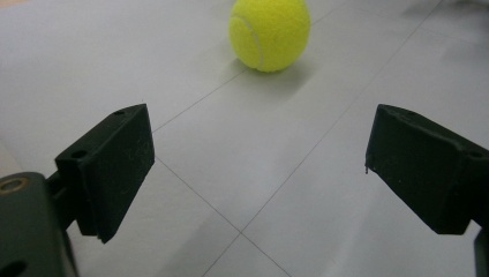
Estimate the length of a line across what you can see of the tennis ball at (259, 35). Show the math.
True size ≈ 6.0 cm
Edges: (230, 35), (308, 35)
Apparent size = 308 - 230 = 78 px
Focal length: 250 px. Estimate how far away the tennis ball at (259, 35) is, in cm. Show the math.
Distance = focal length * true size / apparent size = 250 * 6.0 / 78 = 19.2 cm
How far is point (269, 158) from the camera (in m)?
0.154
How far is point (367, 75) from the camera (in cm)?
21.8
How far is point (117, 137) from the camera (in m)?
0.074
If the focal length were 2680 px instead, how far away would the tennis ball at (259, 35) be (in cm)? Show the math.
Distance = focal length * true size / apparent size = 2680 * 6.0 / 78 = 206.2 cm
